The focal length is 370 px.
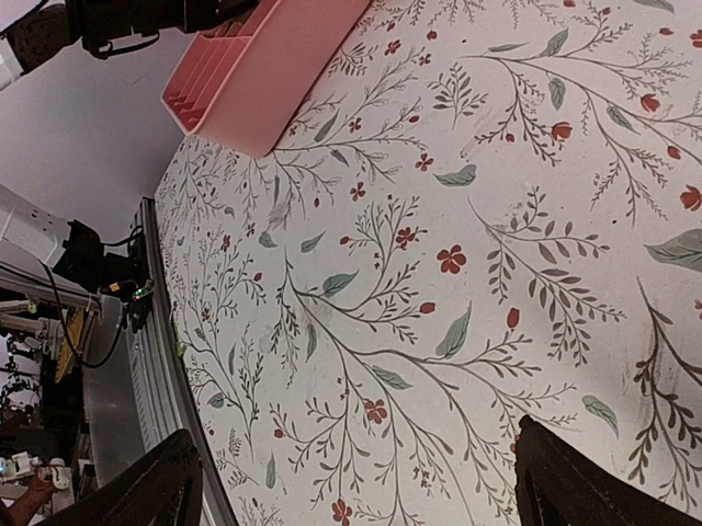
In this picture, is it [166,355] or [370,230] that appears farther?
[166,355]

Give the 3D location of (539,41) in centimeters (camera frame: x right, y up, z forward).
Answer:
(11.8, 13.9, 18.9)

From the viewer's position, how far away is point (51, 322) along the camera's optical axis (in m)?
1.101

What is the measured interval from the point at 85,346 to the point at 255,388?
74.0 centimetres

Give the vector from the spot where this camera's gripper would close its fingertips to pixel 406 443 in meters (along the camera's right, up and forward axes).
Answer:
(0.028, -0.047, 0.092)

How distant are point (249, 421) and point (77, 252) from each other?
380 mm

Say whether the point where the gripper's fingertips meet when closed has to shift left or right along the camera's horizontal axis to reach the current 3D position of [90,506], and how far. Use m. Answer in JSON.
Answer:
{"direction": "left", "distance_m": 0.054}

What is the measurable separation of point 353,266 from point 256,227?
13.7cm

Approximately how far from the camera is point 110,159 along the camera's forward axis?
614 millimetres

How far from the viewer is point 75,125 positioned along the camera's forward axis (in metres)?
0.536

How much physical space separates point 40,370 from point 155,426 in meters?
3.661

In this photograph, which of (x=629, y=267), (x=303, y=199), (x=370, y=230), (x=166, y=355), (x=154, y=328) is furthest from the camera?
(x=154, y=328)

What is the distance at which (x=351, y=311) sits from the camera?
9.28 inches

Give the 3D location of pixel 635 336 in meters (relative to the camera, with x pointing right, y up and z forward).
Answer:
(0.120, -0.033, 0.125)

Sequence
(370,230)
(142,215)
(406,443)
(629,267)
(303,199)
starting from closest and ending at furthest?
(629,267) → (406,443) → (370,230) → (303,199) → (142,215)

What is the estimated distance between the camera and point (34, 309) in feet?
3.339

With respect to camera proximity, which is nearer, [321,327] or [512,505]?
[512,505]

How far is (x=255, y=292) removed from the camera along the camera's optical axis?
1.028ft

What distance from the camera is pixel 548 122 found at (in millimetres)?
176

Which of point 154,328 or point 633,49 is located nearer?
point 633,49

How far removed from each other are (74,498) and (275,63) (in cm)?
114.1

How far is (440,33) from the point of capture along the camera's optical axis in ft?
0.812

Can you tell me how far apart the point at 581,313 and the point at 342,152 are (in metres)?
0.208

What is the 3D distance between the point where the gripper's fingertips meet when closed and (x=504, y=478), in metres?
0.100

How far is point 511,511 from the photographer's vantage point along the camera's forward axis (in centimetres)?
13.7

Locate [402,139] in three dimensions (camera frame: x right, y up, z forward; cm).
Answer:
(3.4, 8.2, 24.5)

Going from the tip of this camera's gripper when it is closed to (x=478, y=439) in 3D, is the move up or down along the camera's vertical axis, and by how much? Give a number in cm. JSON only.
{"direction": "down", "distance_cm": 3.5}
